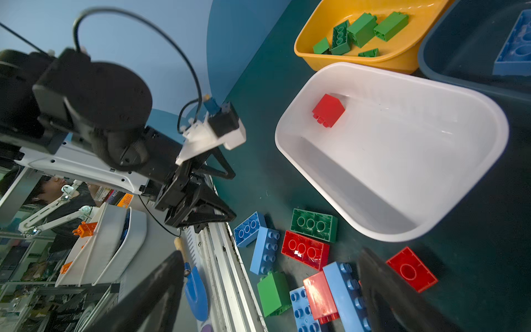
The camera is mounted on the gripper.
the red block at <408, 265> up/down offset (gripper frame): down by 9 centimeters
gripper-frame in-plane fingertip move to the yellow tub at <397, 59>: right by 18 centimeters, then up by 8 centimeters
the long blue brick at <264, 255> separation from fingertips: 22 centimeters
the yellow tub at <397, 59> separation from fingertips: 29 centimeters
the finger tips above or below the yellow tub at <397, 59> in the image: below
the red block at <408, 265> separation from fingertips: 18 centimeters
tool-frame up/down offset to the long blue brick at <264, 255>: down by 18 centimeters
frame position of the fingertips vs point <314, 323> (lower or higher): higher
